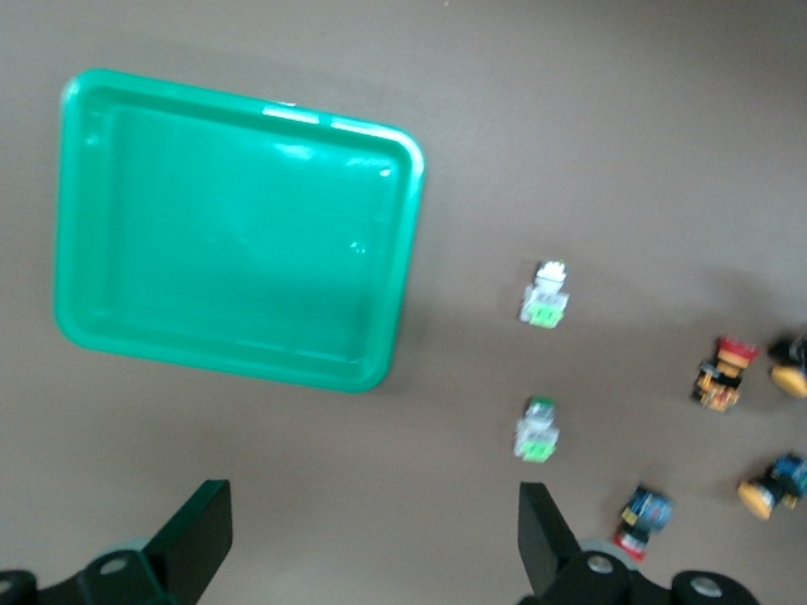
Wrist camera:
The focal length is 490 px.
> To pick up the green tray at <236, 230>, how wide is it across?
33.2 cm
